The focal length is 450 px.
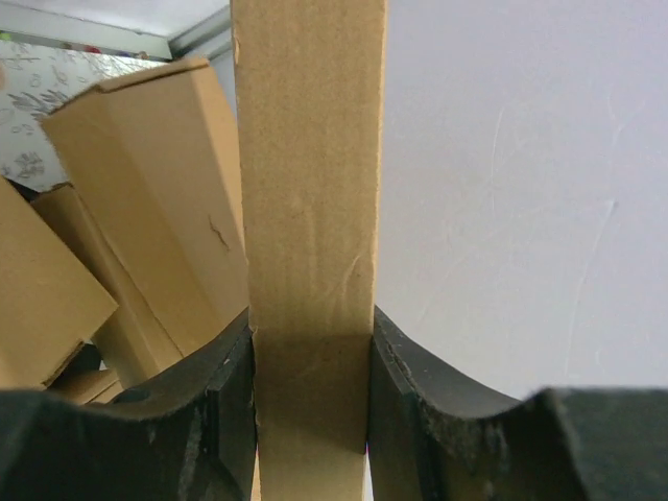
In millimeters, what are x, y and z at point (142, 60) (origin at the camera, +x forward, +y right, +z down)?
(422, -183, -182)

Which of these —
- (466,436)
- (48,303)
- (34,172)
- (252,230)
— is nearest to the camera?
(466,436)

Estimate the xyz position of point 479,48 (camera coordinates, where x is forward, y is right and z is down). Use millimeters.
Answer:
(358, 114, -158)

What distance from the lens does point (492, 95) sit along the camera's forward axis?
1.193 ft

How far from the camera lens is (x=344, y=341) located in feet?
0.370

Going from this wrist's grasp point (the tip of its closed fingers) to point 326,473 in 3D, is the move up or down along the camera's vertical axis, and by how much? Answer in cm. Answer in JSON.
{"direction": "down", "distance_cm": 4.3}

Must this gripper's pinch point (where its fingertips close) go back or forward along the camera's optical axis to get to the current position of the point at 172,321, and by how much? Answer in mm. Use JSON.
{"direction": "forward", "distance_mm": 129}

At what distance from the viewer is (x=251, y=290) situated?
0.108 m

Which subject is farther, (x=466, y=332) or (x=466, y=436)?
(x=466, y=332)

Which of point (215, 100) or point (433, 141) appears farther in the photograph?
point (433, 141)

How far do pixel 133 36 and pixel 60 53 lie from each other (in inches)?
3.40

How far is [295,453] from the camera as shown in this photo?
12.3 centimetres

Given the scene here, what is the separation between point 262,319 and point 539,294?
33.7 cm

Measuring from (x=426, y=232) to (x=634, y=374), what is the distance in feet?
0.663

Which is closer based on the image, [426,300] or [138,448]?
[138,448]

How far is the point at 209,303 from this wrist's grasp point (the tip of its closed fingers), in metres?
0.132

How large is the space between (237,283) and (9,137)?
0.194 m

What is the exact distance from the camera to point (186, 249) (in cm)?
25.3

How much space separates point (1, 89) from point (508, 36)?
37.1 centimetres

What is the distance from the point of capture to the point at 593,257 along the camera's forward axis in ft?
1.188

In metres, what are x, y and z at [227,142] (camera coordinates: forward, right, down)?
(0.295, -0.071, -0.071)

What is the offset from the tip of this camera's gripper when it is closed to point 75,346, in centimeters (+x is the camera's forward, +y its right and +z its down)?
(8.6, -13.1, 3.1)

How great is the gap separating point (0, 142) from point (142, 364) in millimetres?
181

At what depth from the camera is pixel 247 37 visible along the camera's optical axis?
0.290ft

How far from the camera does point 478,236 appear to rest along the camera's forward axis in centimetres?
39.7

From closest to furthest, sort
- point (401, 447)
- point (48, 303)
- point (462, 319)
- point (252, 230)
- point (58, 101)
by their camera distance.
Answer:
point (401, 447) → point (252, 230) → point (48, 303) → point (58, 101) → point (462, 319)

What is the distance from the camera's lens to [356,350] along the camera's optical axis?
0.373 feet
